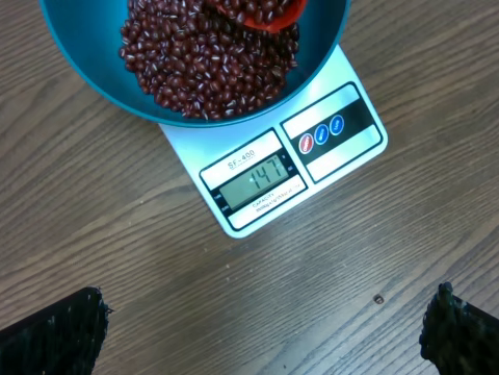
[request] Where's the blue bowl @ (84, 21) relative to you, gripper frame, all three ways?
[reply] Left 11.4 cm / up 7.4 cm / forward 15.8 cm
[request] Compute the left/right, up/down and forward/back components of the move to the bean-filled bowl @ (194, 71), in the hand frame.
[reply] Left 4.9 cm / up 4.4 cm / forward 15.8 cm
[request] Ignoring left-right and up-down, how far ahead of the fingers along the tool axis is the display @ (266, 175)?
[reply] About 17.2 cm
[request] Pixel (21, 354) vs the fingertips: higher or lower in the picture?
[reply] Lower
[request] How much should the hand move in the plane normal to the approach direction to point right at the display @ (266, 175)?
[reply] Left 0.4 cm / down 3.5 cm
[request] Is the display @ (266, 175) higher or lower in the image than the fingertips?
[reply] Higher
